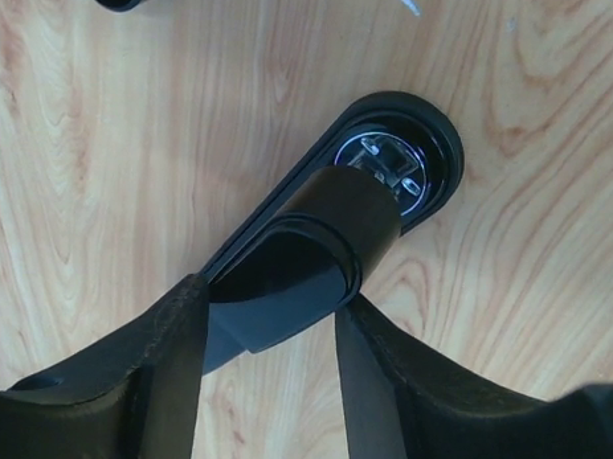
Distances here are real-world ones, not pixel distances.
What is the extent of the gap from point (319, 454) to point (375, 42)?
0.689 feet

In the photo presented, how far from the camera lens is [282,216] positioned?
129 mm

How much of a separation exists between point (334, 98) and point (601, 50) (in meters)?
0.07

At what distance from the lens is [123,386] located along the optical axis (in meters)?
0.07

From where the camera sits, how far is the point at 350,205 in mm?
130

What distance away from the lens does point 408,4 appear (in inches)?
5.48

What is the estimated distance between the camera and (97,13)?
7.13 inches

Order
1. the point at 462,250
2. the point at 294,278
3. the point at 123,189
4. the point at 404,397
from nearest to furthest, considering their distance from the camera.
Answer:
the point at 404,397 < the point at 294,278 < the point at 462,250 < the point at 123,189

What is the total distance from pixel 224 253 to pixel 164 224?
35mm

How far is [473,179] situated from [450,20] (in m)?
0.05

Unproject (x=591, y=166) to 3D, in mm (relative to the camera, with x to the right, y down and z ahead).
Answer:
(76, -17, 143)

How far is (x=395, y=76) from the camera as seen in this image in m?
0.15

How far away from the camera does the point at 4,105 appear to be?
0.747 feet

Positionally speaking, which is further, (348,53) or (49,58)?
(49,58)

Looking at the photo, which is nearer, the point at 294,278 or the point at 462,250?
the point at 294,278

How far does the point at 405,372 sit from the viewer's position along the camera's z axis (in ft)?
0.27

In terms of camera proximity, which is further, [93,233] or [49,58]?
[93,233]

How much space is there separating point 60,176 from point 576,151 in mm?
212

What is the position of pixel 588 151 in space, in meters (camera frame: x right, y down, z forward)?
(0.075, -0.021, 0.141)

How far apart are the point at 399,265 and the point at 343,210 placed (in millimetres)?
65

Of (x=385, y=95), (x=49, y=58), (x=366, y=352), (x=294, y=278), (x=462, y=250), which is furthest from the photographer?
(x=49, y=58)

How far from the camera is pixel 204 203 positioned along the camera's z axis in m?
0.21

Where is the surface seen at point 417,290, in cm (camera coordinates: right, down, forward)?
(4.0, 2.2, 18.9)
